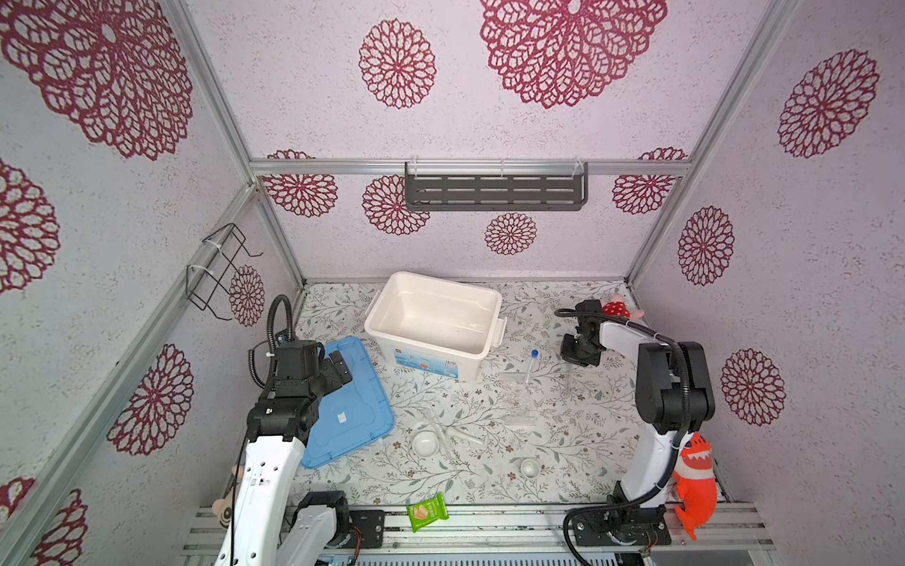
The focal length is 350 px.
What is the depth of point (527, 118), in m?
0.872
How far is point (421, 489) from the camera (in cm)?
80.9
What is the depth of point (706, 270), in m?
0.935
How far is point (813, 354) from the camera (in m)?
0.661
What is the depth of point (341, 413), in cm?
91.8
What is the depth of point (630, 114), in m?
0.871
